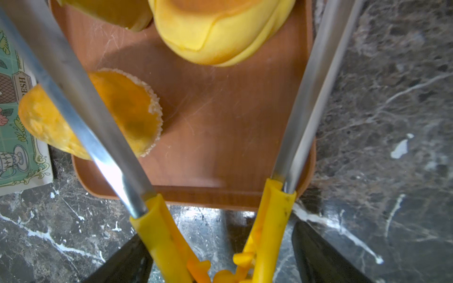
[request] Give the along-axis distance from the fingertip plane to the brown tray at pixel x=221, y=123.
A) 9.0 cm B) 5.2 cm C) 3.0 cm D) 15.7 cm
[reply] B
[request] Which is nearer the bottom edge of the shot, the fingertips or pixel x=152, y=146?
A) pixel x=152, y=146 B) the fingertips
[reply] B
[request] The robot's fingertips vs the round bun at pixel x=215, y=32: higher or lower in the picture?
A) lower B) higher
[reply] A
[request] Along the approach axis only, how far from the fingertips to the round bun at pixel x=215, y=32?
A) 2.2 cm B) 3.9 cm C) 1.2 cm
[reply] A
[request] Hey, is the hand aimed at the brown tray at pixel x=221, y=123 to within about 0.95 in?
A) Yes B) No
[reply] B
